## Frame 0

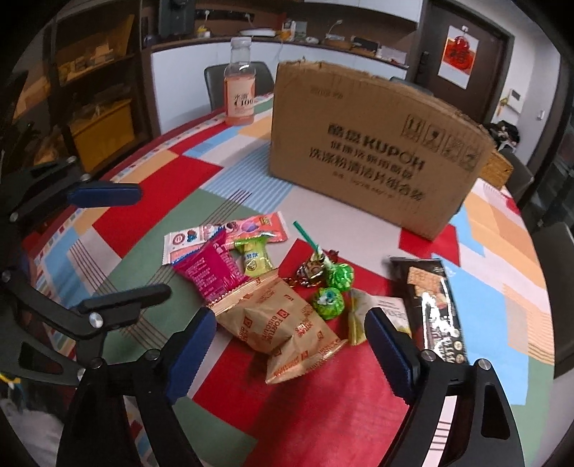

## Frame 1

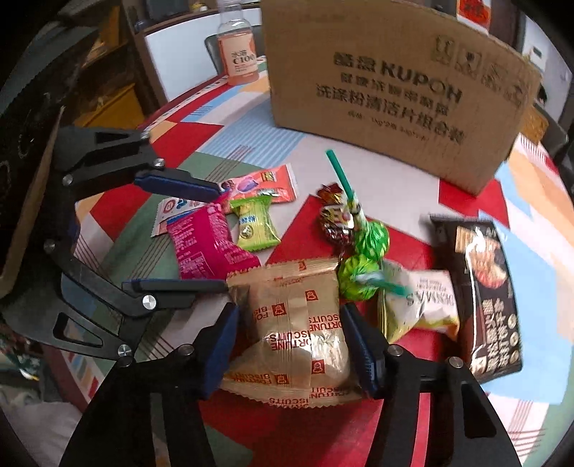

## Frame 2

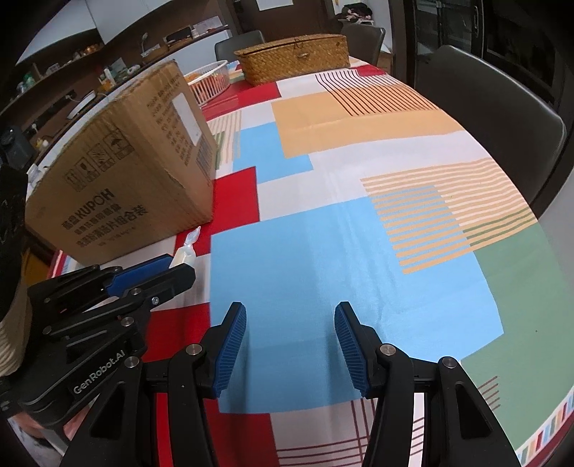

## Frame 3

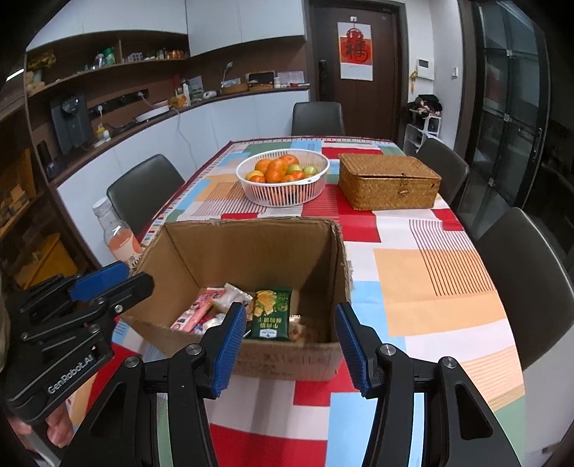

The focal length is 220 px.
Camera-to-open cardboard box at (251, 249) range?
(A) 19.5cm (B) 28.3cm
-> B
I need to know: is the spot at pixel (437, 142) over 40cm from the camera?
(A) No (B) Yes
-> B
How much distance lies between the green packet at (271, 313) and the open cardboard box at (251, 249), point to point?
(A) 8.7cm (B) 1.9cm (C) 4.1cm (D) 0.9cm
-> A
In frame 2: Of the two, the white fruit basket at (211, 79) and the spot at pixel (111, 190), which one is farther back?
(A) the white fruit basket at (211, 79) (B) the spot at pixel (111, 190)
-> A
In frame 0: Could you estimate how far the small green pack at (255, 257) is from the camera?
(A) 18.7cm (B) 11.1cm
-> A
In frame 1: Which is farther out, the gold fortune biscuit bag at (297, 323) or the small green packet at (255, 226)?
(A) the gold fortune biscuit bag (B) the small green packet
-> B
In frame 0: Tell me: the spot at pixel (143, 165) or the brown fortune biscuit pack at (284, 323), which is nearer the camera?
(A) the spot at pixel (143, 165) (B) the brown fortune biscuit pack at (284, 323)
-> B
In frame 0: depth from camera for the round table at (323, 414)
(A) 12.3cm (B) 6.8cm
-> A
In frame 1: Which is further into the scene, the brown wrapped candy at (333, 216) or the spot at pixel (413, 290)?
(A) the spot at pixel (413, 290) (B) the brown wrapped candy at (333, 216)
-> B
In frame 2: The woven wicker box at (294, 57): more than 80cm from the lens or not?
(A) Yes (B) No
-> B
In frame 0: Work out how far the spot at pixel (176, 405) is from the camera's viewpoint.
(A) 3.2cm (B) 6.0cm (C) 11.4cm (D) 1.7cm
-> C
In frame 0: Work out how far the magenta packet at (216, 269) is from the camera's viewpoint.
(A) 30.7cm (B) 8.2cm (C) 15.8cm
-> C
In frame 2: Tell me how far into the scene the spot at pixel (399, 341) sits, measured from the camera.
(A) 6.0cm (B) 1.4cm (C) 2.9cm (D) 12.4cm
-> D
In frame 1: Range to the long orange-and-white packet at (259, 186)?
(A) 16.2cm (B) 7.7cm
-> A
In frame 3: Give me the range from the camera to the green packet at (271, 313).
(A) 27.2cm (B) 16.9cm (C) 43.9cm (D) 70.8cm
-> A
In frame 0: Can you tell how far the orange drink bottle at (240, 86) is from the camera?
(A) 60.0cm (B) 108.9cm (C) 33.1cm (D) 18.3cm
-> C
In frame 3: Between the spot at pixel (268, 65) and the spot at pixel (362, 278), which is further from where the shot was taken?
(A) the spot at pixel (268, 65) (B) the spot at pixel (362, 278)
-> A
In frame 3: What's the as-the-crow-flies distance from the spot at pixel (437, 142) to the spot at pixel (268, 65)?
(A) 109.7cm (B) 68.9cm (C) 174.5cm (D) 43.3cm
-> C
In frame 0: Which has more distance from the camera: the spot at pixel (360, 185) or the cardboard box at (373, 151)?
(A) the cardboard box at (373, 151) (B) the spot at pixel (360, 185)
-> B
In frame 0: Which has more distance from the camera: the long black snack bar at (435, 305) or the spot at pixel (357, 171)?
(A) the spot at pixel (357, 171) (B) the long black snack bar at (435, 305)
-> A
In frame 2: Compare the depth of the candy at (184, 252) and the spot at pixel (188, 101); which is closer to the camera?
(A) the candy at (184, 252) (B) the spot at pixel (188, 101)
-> A
